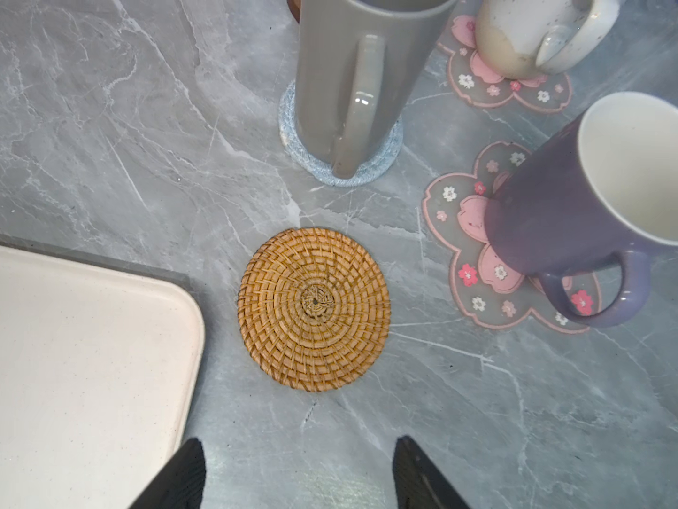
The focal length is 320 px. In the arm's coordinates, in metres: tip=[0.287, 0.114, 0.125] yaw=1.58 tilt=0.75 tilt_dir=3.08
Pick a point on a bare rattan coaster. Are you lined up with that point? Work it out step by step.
Bare rattan coaster: at (314, 310)
Going straight down, the gripper lands at: (283, 408)
Offset right in the image ≈ 0.022 m
Offset up in the image ≈ 0.059 m
Image right, in the arm's axes = (cos(yaw), sin(yaw)) = (cos(1.58), sin(1.58)) = (-0.009, 1.000)
Image up, in the arm's axes = (-sin(yaw), cos(yaw)) = (-1.000, -0.009)
Move = offset right × image right + offset up × image up = 0.022 × (-0.009, 1.000) + 0.059 × (-1.000, -0.009) = (-0.059, 0.021) m
New position = tip + move = (0.287, 0.114) + (-0.059, 0.021) = (0.228, 0.135) m
Distance to move = √((-0.059)² + 0.021²) = 0.063 m
Lined up (within 0.02 m)? 0.063 ≥ 0.02, so no
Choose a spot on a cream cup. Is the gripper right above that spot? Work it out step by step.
Cream cup: at (517, 39)
Going straight down, the gripper lands at: (283, 408)
Offset right in the image ≈ 0.189 m
Offset up in the image ≈ 0.263 m
Image right, in the arm's axes = (cos(yaw), sin(yaw)) = (cos(1.58), sin(1.58)) = (-0.009, 1.000)
Image up, in the arm's axes = (-sin(yaw), cos(yaw)) = (-1.000, -0.009)
Move = offset right × image right + offset up × image up = 0.189 × (-0.009, 1.000) + 0.263 × (-1.000, -0.009) = (-0.265, 0.187) m
New position = tip + move = (0.287, 0.114) + (-0.265, 0.187) = (0.022, 0.301) m
Distance to move = √((-0.265)² + 0.187²) = 0.324 m
Lined up (within 0.02 m)? 0.324 ≥ 0.02, so no
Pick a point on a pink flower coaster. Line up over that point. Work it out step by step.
Pink flower coaster: at (458, 229)
Going straight down, the gripper lands at: (283, 408)
Offset right in the image ≈ 0.138 m
Offset up in the image ≈ 0.121 m
Image right, in the arm's axes = (cos(yaw), sin(yaw)) = (cos(1.58), sin(1.58)) = (-0.009, 1.000)
Image up, in the arm's axes = (-sin(yaw), cos(yaw)) = (-1.000, -0.009)
Move = offset right × image right + offset up × image up = 0.138 × (-0.009, 1.000) + 0.121 × (-1.000, -0.009) = (-0.122, 0.137) m
New position = tip + move = (0.287, 0.114) + (-0.122, 0.137) = (0.165, 0.251) m
Distance to move = √((-0.122)² + 0.137²) = 0.183 m
Already lined up (within 0.02 m)? 0.183 ≥ 0.02, so no
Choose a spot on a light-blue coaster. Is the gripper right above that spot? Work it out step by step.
Light-blue coaster: at (293, 141)
Going straight down, the gripper lands at: (283, 408)
Offset right in the image ≈ 0.008 m
Offset up in the image ≈ 0.186 m
Image right, in the arm's axes = (cos(yaw), sin(yaw)) = (cos(1.58), sin(1.58)) = (-0.009, 1.000)
Image up, in the arm's axes = (-sin(yaw), cos(yaw)) = (-1.000, -0.009)
Move = offset right × image right + offset up × image up = 0.008 × (-0.009, 1.000) + 0.186 × (-1.000, -0.009) = (-0.186, 0.006) m
New position = tip + move = (0.287, 0.114) + (-0.186, 0.006) = (0.101, 0.120) m
Distance to move = √((-0.186)² + 0.006²) = 0.186 m
Lined up (within 0.02 m)? 0.186 ≥ 0.02, so no
